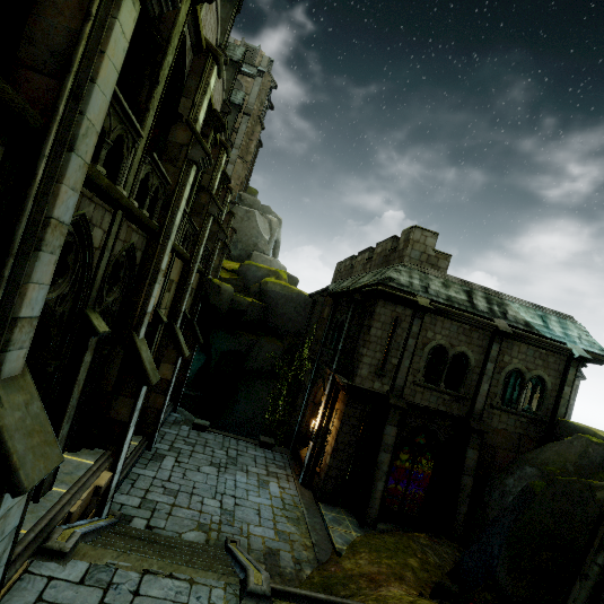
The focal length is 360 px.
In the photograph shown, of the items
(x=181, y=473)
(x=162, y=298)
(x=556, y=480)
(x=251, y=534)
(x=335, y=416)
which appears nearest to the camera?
(x=556, y=480)

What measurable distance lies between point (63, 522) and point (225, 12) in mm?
27003

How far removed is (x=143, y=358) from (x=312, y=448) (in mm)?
10167

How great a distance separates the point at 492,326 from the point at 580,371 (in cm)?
1954

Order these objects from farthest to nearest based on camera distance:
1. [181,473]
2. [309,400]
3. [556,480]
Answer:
[309,400], [181,473], [556,480]

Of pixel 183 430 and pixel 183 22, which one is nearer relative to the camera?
pixel 183 22

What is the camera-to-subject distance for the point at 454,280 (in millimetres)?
17561

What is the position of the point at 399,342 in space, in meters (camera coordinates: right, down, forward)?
(4.20, 1.78, 15.86)

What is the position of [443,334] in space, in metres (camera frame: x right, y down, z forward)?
(6.14, 1.45, 16.04)

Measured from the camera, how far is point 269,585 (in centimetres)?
702

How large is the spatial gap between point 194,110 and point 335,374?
1206 cm

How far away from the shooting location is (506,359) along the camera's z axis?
16.5 meters

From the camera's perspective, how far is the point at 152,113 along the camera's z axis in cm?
780

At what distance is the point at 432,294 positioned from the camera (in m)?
16.4

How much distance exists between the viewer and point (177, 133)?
10335mm

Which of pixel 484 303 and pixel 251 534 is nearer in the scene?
pixel 251 534

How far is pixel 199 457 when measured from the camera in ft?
54.6

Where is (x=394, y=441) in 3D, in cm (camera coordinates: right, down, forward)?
(385, 586, 1517)

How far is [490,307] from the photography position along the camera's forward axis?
56.3 ft

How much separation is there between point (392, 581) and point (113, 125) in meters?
13.3

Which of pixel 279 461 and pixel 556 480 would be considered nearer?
pixel 556 480

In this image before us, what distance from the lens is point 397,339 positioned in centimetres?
1584

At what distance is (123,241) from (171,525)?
907cm
